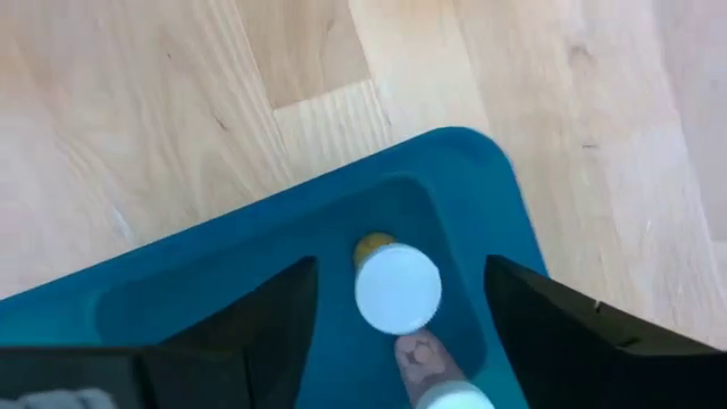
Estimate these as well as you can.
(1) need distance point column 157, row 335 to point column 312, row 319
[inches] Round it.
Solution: about 4 inches
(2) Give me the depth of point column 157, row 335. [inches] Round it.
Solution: about 7 inches
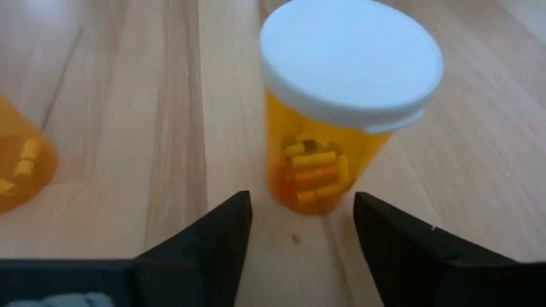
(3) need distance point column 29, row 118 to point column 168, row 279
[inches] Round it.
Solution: about 5 inches
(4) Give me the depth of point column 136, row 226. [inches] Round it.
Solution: about 4 inches
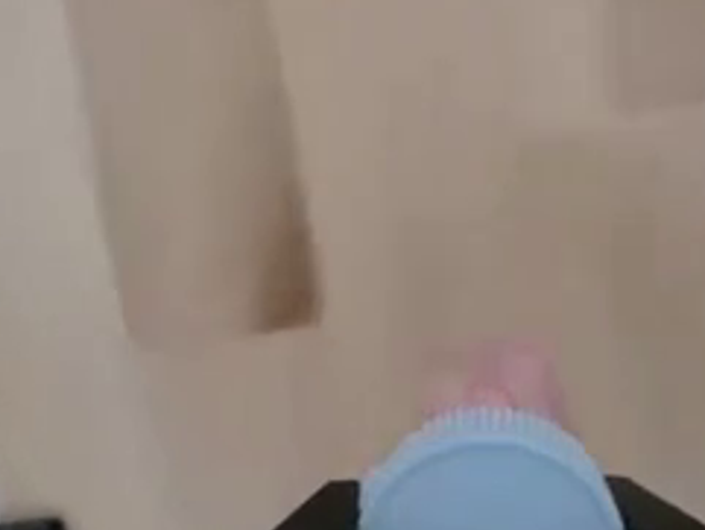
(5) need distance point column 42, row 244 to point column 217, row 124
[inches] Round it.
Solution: about 2 inches
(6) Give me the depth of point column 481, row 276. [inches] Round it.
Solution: about 8 inches
